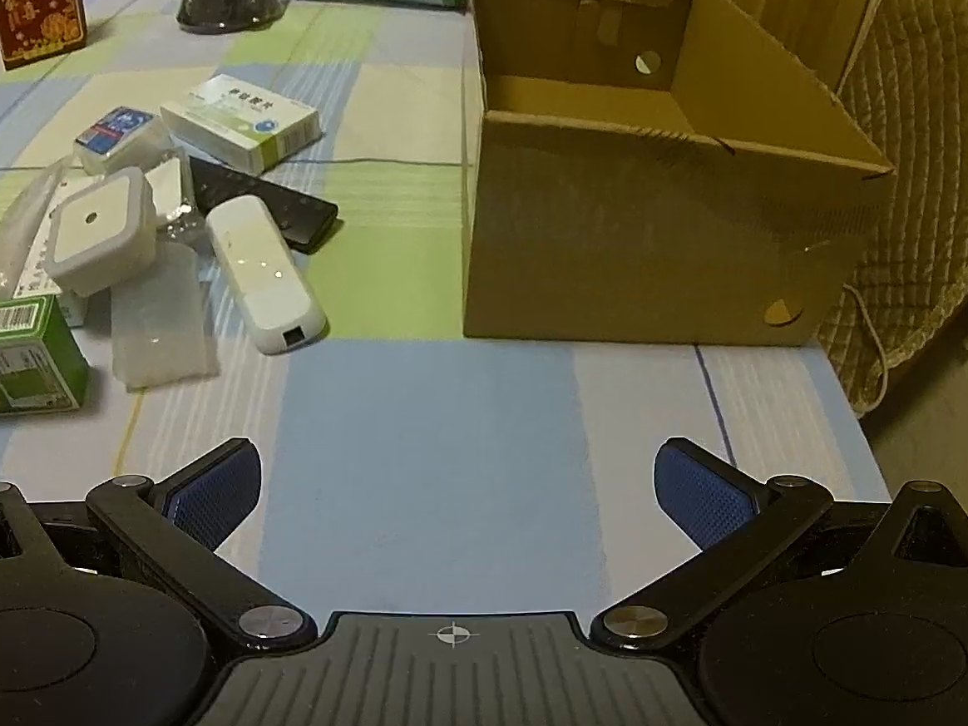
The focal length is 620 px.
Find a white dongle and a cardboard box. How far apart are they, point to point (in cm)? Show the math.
White dongle: at (280, 313), depth ≈ 31.0 cm
Cardboard box: at (664, 177), depth ≈ 25.4 cm
Offset across the image ≈ 18.8 cm
Depth offset = 31.0 - 25.4 = 5.6 cm
Straight-line distance = sqrt(offset across the image^2 + depth offset^2) = sqrt(18.8^2 + 5.6^2) = 19.6 cm
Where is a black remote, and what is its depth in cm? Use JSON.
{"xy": [303, 219], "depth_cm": 37.3}
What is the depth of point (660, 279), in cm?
29.6
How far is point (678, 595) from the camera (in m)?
0.060
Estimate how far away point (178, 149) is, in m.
0.412
